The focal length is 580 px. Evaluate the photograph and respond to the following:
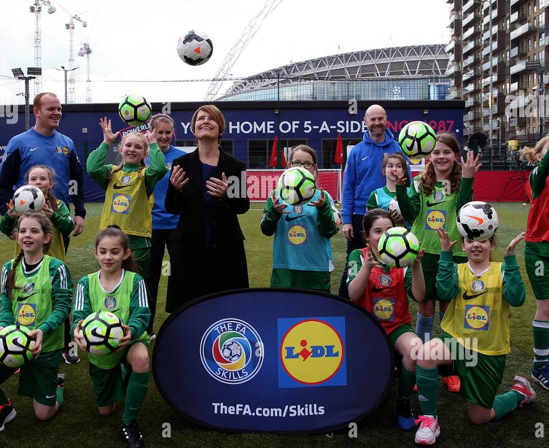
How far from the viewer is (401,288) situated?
3938mm

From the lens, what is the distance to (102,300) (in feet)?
12.1

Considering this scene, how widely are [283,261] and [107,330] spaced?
155cm

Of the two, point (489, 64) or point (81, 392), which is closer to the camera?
point (81, 392)

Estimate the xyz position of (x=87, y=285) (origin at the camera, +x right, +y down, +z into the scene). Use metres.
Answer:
(-1.22, 0.40, 3.75)

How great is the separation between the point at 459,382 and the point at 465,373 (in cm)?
76

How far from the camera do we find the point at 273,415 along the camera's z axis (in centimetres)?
352

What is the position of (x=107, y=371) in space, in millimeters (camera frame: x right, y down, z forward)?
(-1081, 949, 3715)

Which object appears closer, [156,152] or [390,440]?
[390,440]

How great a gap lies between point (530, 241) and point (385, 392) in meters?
1.79

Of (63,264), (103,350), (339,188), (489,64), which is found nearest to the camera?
(103,350)

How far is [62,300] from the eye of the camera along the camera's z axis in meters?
3.83

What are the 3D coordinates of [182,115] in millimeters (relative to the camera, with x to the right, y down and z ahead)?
(-4438, -5232, 27651)

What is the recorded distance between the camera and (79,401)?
161 inches

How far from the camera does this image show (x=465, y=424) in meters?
3.70

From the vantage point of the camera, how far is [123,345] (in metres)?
3.48

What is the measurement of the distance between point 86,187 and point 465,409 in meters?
24.5

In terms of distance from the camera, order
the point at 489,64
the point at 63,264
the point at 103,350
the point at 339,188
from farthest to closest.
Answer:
the point at 489,64, the point at 339,188, the point at 63,264, the point at 103,350

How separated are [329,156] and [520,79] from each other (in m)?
53.4

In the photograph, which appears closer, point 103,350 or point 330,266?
point 103,350

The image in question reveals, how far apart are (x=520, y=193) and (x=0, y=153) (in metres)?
24.2

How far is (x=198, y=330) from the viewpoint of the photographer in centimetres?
358

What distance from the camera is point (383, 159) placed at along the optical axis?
529 cm
